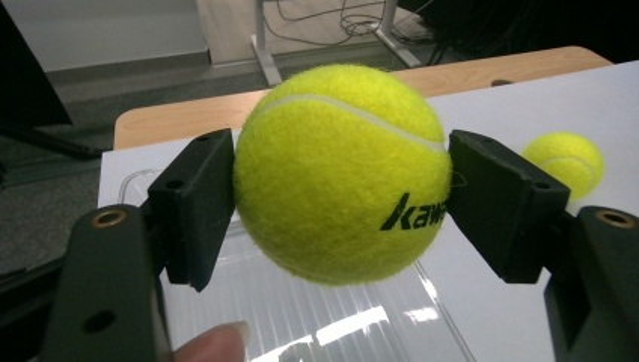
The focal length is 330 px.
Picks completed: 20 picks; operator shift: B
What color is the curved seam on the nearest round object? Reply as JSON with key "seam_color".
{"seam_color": "white"}
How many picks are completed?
20 picks
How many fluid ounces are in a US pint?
A US pint contains 16 fluid ounces.
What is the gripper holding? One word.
Ball
Need depth of the yellow ball at x=342, y=172 from the camera.
Roughly 6.7 centimetres.
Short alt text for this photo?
Gripper above a cluttered-free white tabletop
